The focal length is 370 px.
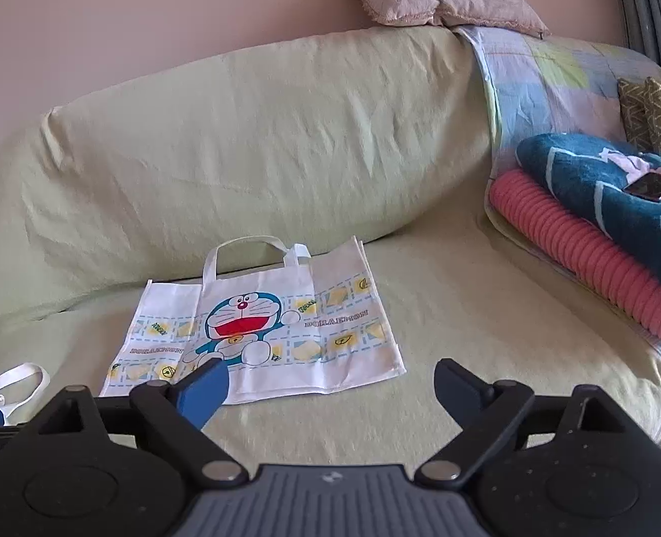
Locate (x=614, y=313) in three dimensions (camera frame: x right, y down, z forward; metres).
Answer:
(0.402, 0.064, 0.414)

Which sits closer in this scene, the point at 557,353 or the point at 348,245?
the point at 557,353

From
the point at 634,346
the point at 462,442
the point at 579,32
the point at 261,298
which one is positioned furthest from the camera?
the point at 579,32

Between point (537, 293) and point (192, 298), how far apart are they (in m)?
0.569

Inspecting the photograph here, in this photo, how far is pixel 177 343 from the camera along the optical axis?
1.732 feet

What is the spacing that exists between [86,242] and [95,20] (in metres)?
0.643

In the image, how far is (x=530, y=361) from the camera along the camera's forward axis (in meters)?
0.381

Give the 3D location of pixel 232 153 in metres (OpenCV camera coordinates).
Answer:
(-0.192, -0.226, 0.693)

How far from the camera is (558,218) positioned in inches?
20.90

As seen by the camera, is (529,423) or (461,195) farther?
(461,195)

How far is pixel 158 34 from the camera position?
770mm

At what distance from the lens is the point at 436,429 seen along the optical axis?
32.9 centimetres

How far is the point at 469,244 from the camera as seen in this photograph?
68.3cm

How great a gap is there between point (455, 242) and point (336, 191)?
0.850 feet

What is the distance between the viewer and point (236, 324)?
54.2 centimetres

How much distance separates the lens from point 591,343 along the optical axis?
0.383 metres

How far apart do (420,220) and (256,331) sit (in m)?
0.457

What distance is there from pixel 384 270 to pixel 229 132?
398mm

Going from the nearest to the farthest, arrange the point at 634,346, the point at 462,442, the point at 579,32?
the point at 462,442
the point at 634,346
the point at 579,32

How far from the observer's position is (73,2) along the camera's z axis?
0.666 m

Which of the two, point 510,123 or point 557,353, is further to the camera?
point 510,123

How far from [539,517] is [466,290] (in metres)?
0.528

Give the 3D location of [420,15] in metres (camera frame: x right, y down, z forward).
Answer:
(0.198, -0.558, 0.668)
